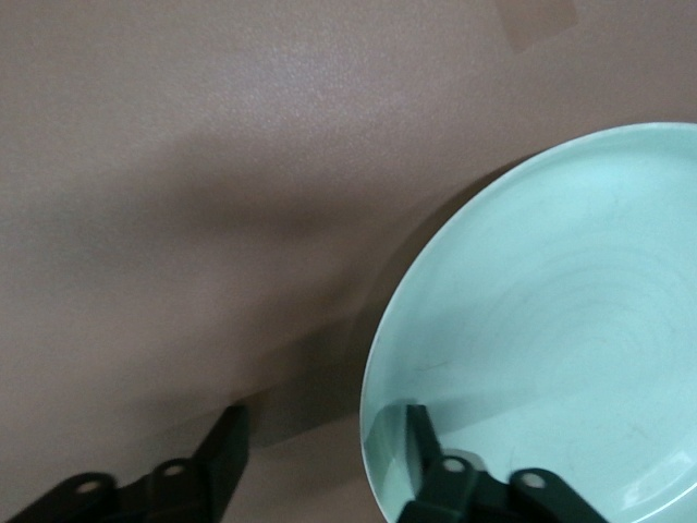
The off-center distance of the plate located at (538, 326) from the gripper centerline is 7.8cm right.
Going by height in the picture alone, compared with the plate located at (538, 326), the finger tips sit lower.
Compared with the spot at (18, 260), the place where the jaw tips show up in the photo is lower.
